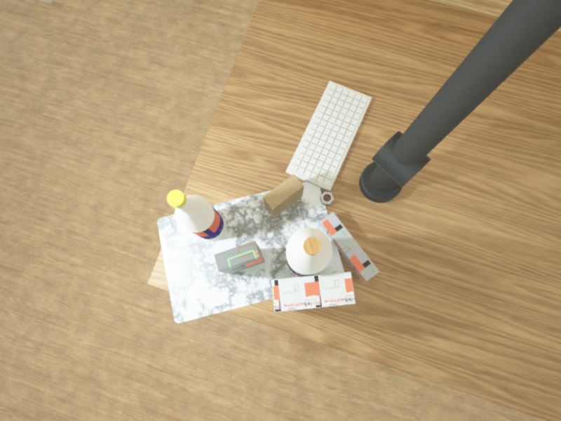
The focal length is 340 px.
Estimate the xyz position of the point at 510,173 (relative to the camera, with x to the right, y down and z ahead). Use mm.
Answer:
(618, -99, 912)

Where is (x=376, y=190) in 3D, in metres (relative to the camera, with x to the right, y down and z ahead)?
(0.248, -0.051, 0.873)

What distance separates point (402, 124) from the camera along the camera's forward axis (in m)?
0.95

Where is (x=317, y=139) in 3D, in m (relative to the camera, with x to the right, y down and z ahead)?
(0.101, -0.193, 0.926)

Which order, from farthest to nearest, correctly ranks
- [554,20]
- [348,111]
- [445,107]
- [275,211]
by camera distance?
[348,111] > [275,211] > [445,107] > [554,20]

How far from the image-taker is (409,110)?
95.8cm

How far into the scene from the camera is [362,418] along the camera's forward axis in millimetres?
1522

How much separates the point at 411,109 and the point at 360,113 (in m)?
0.15

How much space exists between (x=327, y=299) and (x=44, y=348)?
162.9 centimetres

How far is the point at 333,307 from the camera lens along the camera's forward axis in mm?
845

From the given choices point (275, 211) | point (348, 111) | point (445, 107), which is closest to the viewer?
point (445, 107)

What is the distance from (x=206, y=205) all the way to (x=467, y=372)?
2.378 ft

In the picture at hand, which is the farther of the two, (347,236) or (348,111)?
(348,111)

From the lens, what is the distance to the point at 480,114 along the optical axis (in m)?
0.95

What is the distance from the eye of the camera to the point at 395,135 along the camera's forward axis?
2.317 ft

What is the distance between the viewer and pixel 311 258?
59.5 cm

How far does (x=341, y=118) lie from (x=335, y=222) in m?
0.30

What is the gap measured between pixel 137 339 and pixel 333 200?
4.159 feet

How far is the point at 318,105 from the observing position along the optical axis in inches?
37.48

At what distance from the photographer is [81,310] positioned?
1.65 m

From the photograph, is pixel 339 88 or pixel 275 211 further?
pixel 339 88

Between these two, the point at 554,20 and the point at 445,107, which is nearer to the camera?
the point at 554,20

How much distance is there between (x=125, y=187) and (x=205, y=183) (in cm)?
106.0
